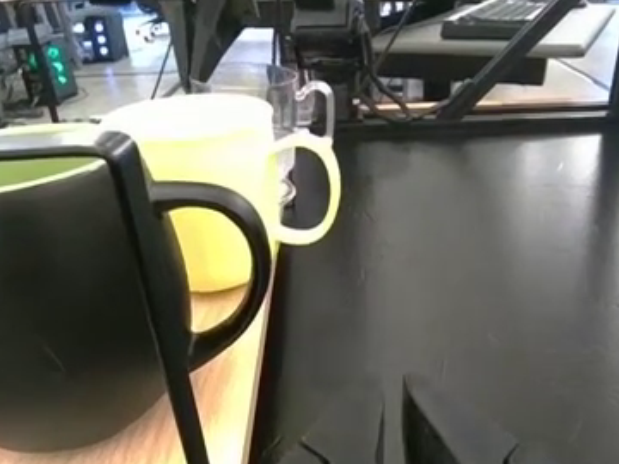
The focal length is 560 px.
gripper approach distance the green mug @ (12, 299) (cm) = 5
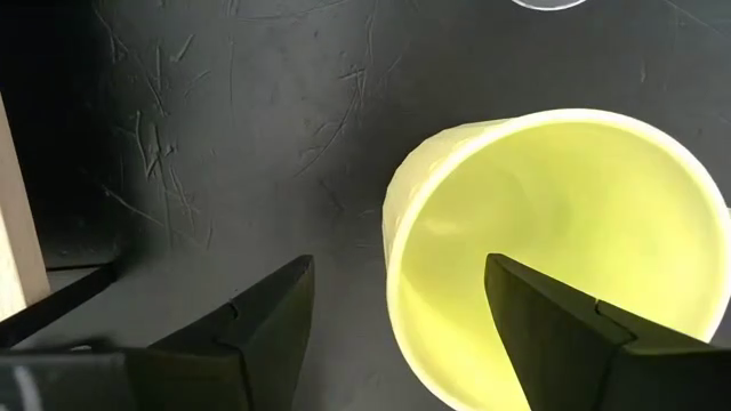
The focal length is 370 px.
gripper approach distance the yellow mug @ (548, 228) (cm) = 6
